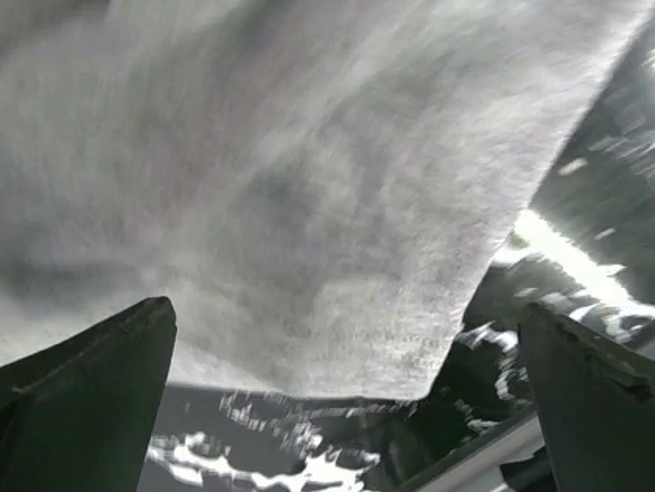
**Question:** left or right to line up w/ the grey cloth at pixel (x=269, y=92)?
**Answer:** left

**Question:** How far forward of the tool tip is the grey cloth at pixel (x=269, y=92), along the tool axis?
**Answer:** 1.5 cm

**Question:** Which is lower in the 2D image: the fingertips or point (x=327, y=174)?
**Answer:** the fingertips

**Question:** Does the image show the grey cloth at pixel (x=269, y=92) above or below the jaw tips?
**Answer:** above

